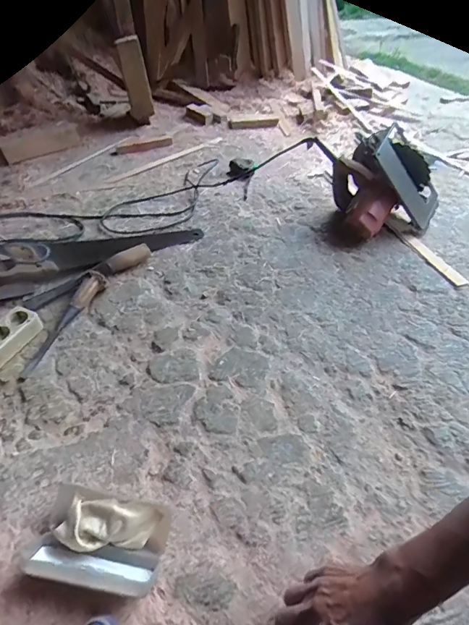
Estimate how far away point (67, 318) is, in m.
0.80
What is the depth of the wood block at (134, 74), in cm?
140.7
